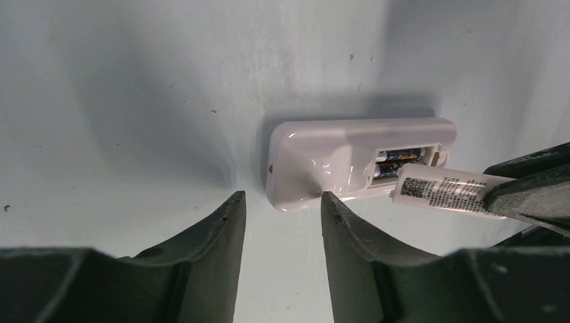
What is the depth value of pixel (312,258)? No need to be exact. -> approx. 21 cm
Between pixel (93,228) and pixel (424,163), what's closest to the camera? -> pixel (93,228)
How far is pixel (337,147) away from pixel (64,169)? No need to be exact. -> approx. 12 cm
